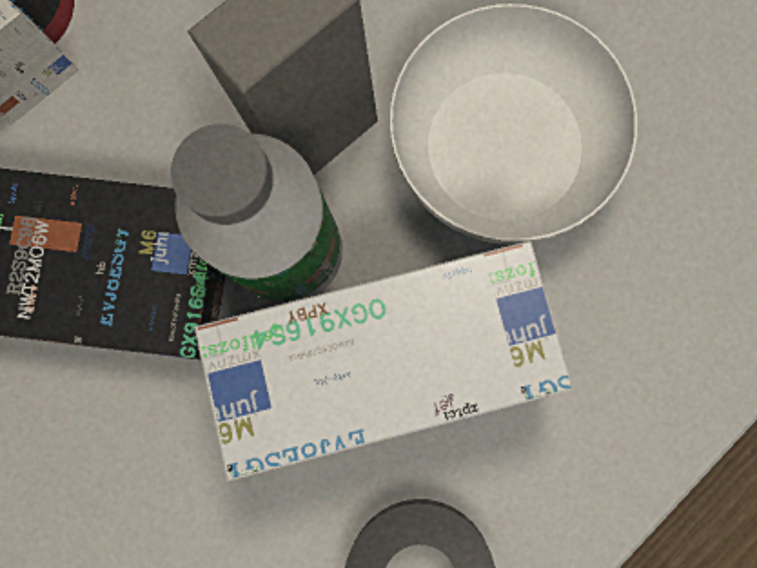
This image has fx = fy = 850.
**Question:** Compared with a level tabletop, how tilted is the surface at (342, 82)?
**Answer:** 90 degrees

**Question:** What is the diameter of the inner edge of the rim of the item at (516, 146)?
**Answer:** 4.2 inches

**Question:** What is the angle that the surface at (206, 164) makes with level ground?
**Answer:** 0 degrees

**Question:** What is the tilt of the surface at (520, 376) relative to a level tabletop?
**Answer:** 0 degrees

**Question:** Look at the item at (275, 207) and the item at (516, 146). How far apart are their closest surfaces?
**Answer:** 1.4 inches

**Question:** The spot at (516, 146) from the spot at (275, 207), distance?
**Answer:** 6.3 inches

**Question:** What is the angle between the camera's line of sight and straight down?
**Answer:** 8 degrees

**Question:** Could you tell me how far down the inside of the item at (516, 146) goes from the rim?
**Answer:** 1.5 inches

